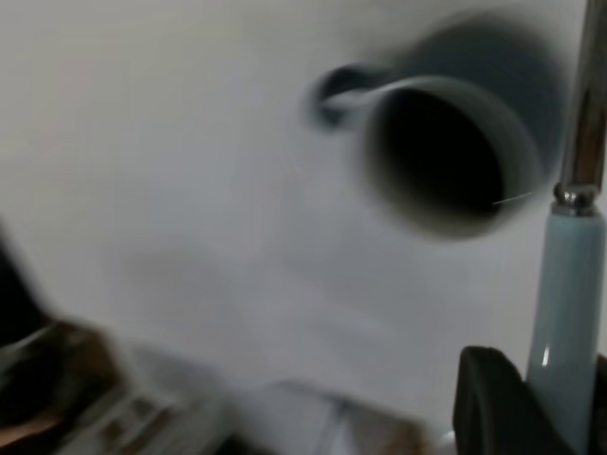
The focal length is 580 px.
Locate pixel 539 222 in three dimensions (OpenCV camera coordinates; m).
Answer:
(0.141, -0.006, 0.342)

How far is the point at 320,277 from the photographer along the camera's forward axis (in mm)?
475

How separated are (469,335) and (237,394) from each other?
0.329 m

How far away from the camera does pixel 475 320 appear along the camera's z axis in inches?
16.14

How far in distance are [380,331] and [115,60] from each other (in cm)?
30.5

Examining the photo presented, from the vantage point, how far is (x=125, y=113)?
495 millimetres

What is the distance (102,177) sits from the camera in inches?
22.47

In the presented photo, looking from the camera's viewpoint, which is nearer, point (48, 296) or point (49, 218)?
point (49, 218)

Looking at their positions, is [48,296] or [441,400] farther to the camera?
[48,296]

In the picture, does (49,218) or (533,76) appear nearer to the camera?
(533,76)

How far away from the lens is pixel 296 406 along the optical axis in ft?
1.985

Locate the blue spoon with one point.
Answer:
[566, 303]

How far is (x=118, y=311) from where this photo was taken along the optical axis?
721 millimetres

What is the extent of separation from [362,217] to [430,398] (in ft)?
0.573

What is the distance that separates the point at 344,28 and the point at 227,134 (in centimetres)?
13.7

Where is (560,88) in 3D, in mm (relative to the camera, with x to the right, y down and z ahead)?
(132, -73, 295)

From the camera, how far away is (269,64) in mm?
385

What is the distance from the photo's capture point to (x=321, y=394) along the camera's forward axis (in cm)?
56.6

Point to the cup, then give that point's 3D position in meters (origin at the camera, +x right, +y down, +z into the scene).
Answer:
[516, 57], at (0.112, -0.090, 0.299)
